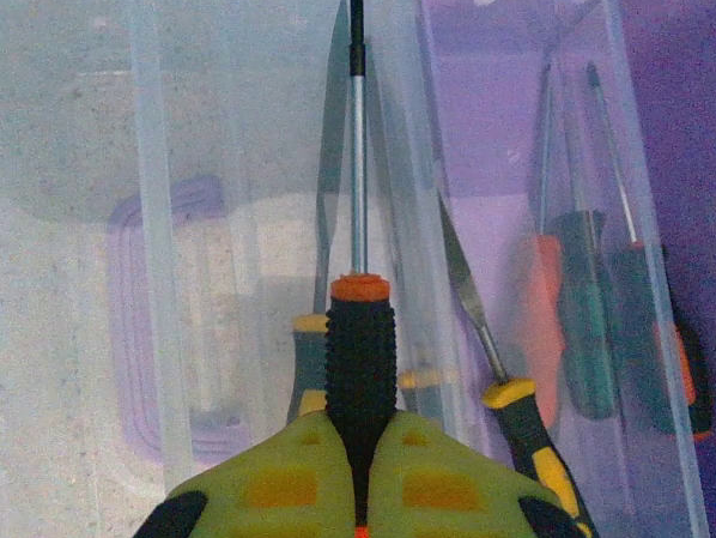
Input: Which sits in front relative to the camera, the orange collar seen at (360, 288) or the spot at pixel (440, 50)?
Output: orange collar seen at (360, 288)
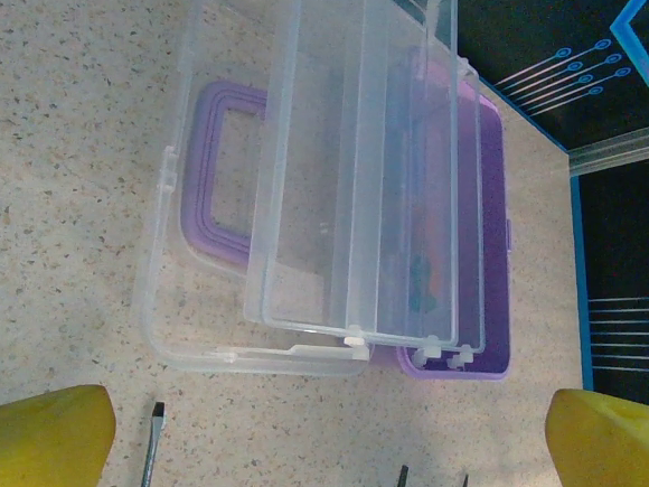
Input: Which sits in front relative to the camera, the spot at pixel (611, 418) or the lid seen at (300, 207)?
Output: spot at pixel (611, 418)
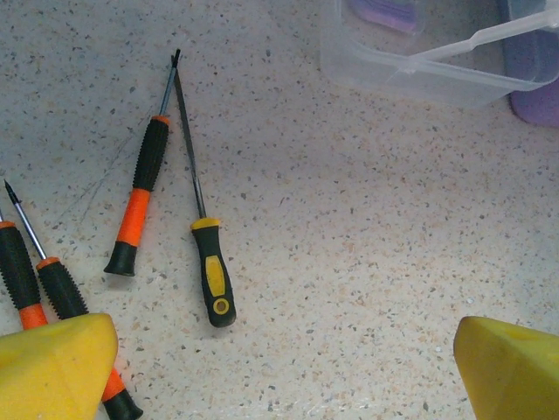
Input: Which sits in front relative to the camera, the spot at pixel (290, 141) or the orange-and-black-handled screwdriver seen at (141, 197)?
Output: orange-and-black-handled screwdriver seen at (141, 197)
